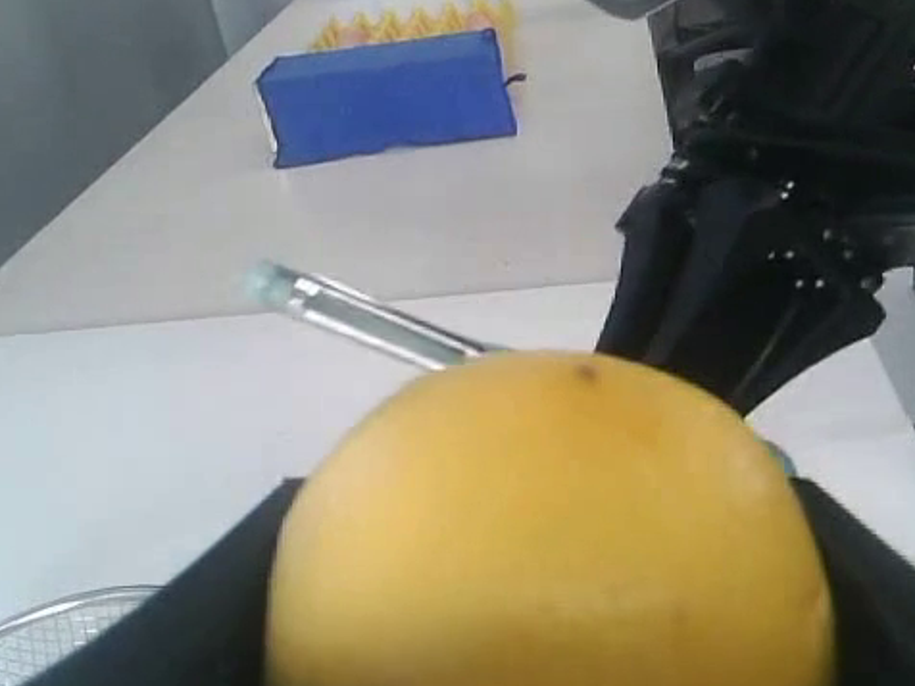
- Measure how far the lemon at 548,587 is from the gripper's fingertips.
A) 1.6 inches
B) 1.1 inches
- A
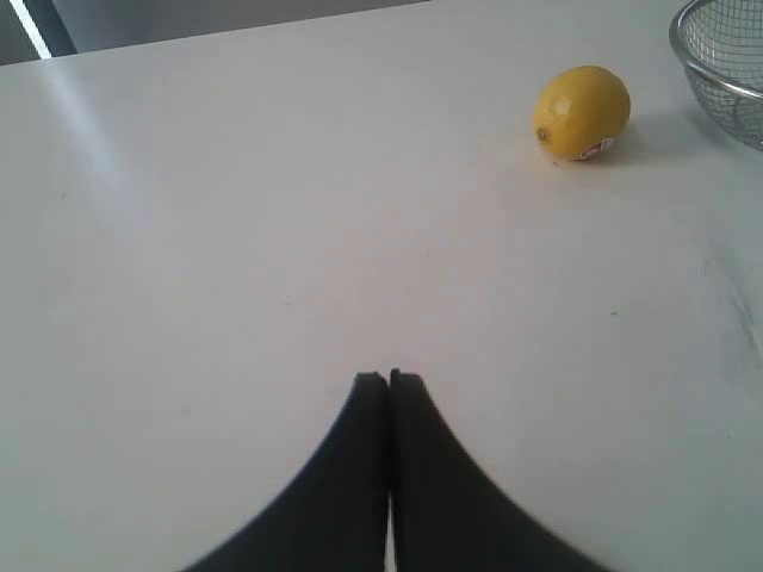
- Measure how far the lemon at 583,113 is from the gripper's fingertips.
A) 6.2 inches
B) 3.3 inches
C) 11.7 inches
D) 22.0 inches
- C
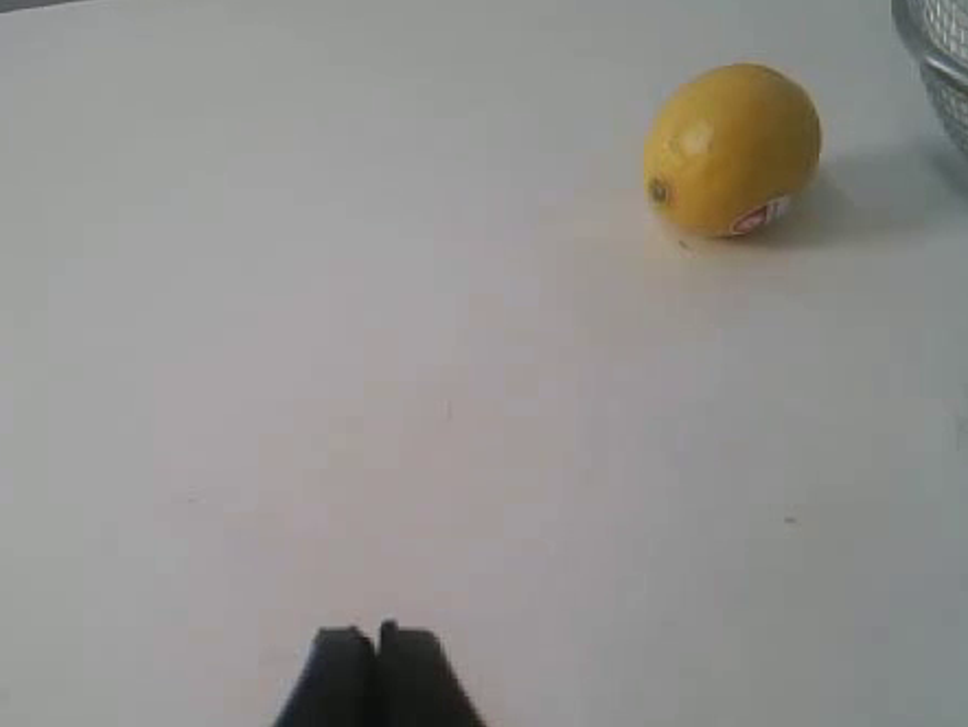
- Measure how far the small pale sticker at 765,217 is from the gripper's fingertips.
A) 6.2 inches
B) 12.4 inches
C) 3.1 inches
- B
